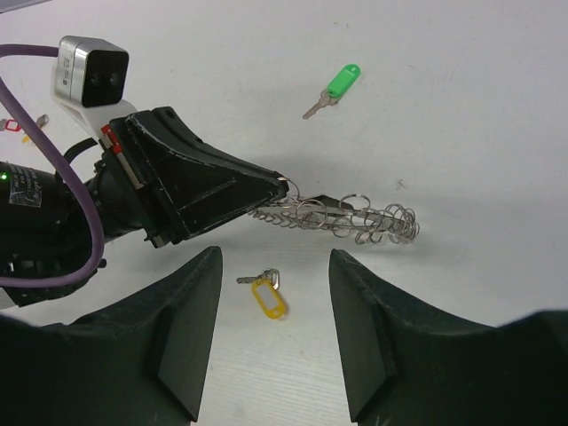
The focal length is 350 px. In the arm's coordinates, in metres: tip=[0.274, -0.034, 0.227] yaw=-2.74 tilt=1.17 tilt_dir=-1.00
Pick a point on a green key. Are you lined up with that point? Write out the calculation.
Green key: at (350, 73)
Spot straight below the gripper: (360, 286)
Offset right in the picture ~ 0.002 m
Offset up in the picture ~ 0.248 m
Picture right, in the arm's axes = (cos(yaw), sin(yaw)) = (cos(-2.74), sin(-2.74)) = (-0.920, -0.391)
Picture up, in the arm's axes = (-sin(yaw), cos(yaw)) = (0.391, -0.920)
Move = offset right * picture right + offset up * picture up = 0.002 * (-0.920, -0.391) + 0.248 * (0.391, -0.920) = (0.095, -0.229) m
New position = tip + move = (0.274, -0.034) + (0.095, -0.229) = (0.369, -0.263) m
Length of the move = sqrt(0.095**2 + (-0.229)**2) = 0.248 m
Lined up (within 0.02 m)? 0.248 >= 0.02, so no
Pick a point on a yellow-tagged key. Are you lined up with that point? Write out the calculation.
Yellow-tagged key: at (267, 296)
Spot straight below the gripper: (360, 286)
Offset right in the picture ~ -0.099 m
Offset up in the picture ~ -0.010 m
Picture right, in the arm's axes = (cos(yaw), sin(yaw)) = (cos(-2.74), sin(-2.74)) = (-0.920, -0.391)
Picture up, in the arm's axes = (-sin(yaw), cos(yaw)) = (0.391, -0.920)
Move = offset right * picture right + offset up * picture up = -0.099 * (-0.920, -0.391) + (-0.010) * (0.391, -0.920) = (0.087, 0.048) m
New position = tip + move = (0.274, -0.034) + (0.087, 0.048) = (0.361, 0.014) m
Length of the move = sqrt(0.087**2 + 0.048**2) = 0.099 m
Lined up (within 0.02 m)? 0.099 >= 0.02, so no
